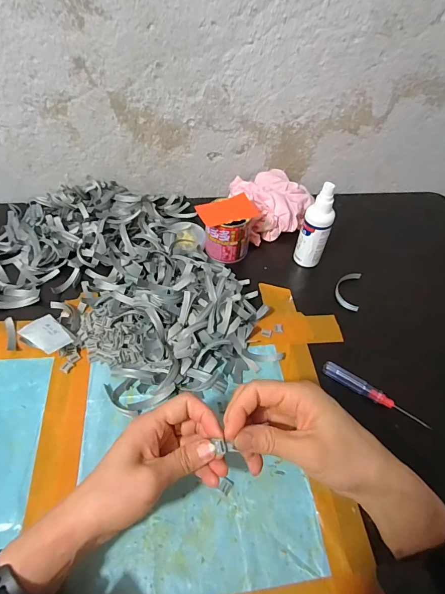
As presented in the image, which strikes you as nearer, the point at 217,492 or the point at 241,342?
the point at 217,492

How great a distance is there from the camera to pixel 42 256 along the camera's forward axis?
509mm

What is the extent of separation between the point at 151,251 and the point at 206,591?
38.8 cm

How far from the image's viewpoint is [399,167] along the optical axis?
0.640m

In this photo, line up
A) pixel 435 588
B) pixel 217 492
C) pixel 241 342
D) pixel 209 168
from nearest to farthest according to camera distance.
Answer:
pixel 435 588 → pixel 217 492 → pixel 241 342 → pixel 209 168

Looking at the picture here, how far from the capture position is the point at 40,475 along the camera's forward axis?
33.1cm

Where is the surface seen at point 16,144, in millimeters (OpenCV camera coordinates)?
(-310, -228, 530)

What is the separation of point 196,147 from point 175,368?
0.361 metres

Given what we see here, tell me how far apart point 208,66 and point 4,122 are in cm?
30.0

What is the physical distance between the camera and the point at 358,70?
0.512 m

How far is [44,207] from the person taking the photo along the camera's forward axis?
0.566 meters

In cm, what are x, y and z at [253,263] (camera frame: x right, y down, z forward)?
(4.7, -5.2, 55.6)

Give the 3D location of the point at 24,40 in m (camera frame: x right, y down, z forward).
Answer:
(-0.245, -0.316, 0.437)

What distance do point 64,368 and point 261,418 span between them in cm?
23.5

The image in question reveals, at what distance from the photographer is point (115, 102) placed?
1.655ft

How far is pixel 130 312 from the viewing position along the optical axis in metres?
0.440

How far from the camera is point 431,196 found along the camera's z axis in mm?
671

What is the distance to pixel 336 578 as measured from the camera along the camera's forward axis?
302 millimetres

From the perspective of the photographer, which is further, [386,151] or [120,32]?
[386,151]

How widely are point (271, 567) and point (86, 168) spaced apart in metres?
0.578

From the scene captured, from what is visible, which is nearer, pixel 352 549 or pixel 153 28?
pixel 352 549

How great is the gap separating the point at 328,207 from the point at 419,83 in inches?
10.45

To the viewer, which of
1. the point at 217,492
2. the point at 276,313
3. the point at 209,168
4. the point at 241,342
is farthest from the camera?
the point at 209,168
